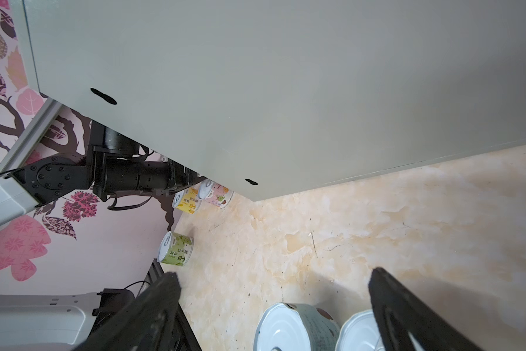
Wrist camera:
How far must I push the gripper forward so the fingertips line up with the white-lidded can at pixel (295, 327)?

~0.041 meters

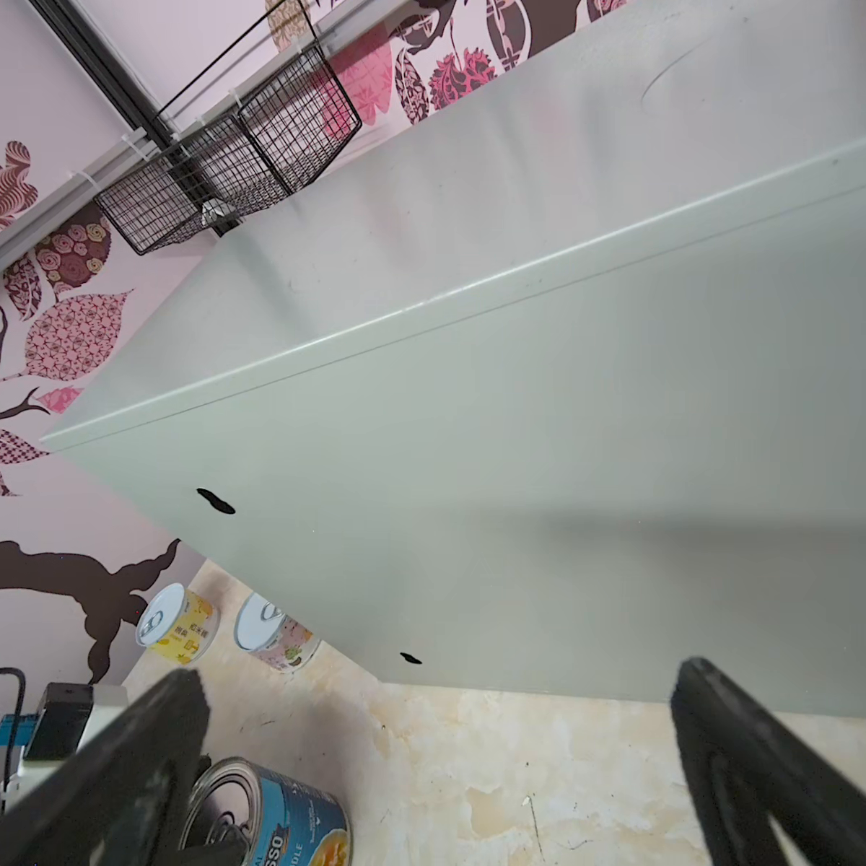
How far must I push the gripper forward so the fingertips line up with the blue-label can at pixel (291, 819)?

~0.133 meters

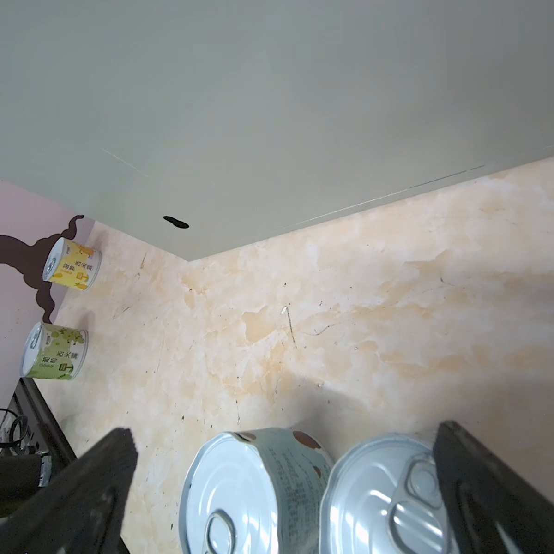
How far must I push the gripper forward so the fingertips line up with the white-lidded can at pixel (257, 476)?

~0.034 meters

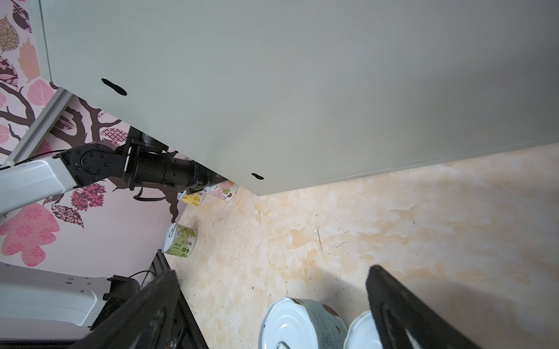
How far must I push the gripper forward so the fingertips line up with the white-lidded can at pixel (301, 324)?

~0.040 meters

